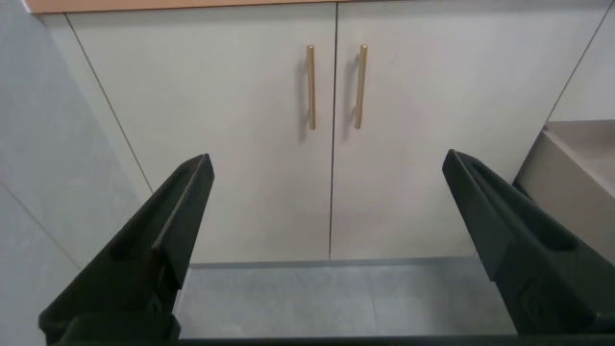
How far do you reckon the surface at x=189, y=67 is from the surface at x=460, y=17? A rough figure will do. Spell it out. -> Forty-one centimetres
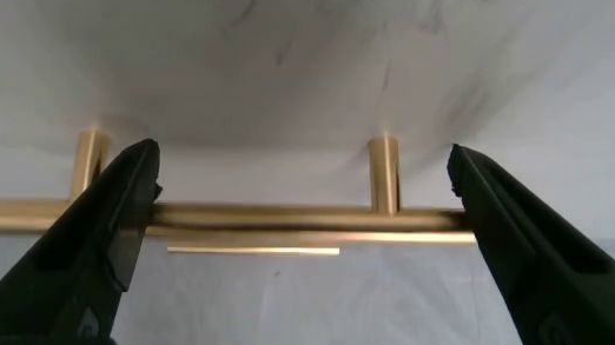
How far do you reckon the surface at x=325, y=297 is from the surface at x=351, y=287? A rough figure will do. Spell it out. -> Four centimetres
